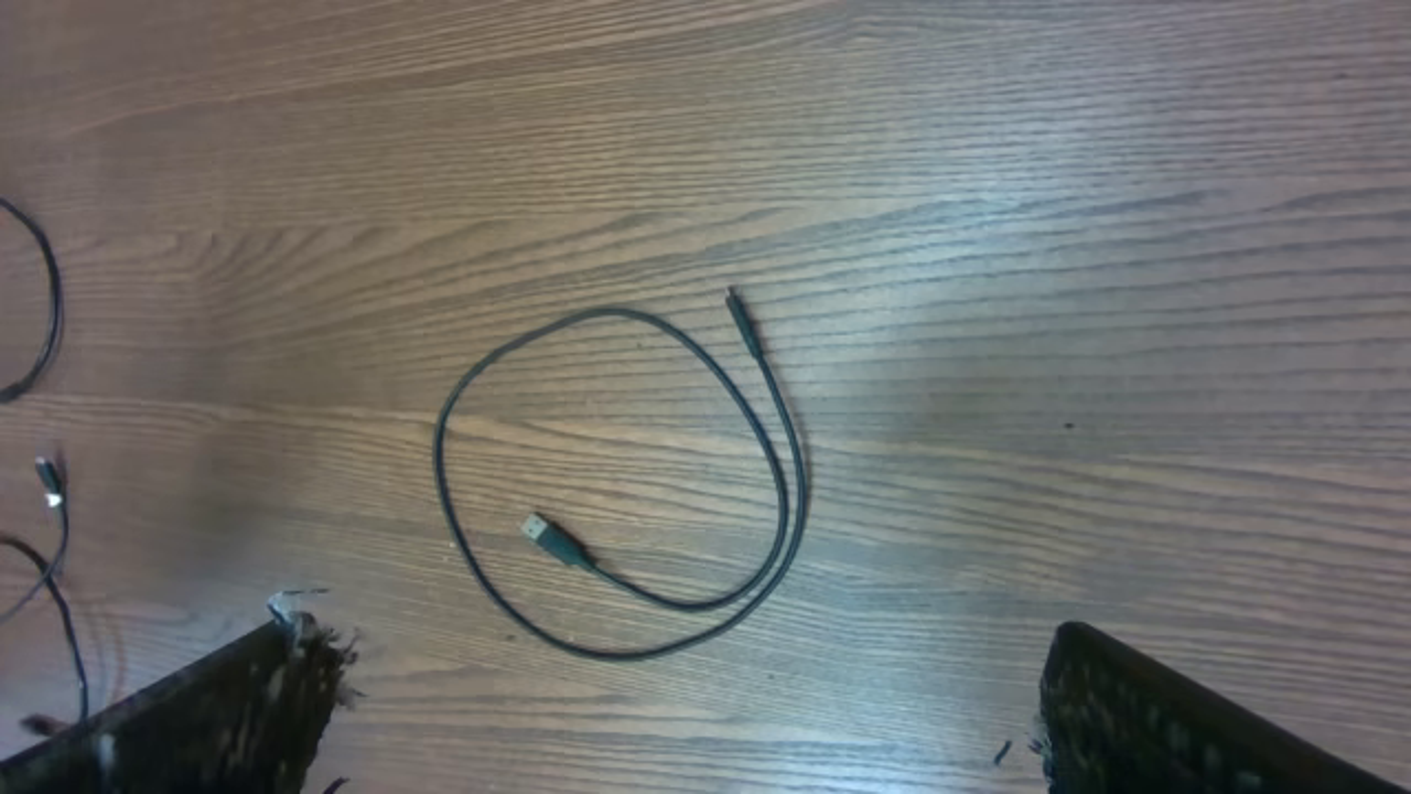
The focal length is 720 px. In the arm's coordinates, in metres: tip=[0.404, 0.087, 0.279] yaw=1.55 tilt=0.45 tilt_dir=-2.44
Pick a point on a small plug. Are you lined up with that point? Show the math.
Small plug: at (541, 530)
Spot straight below the gripper: (870, 410)
Offset right in the image ~ -0.189 m
Offset up in the image ~ -0.080 m
Image right, in the arm's axes = (cos(yaw), sin(yaw)) = (cos(1.55), sin(1.55)) = (0.021, 1.000)
Image up, in the arm's axes = (-sin(yaw), cos(yaw)) = (-1.000, 0.021)
Move = offset right * image right + offset up * image up = -0.189 * (0.021, 1.000) + (-0.080) * (-1.000, 0.021) = (0.076, -0.191) m
New position = tip + move = (0.404, 0.087) + (0.076, -0.191) = (0.480, -0.104) m
Length of the move = sqrt(0.076**2 + (-0.191)**2) = 0.206 m
Lined up (within 0.02 m)? 0.206 >= 0.02, so no
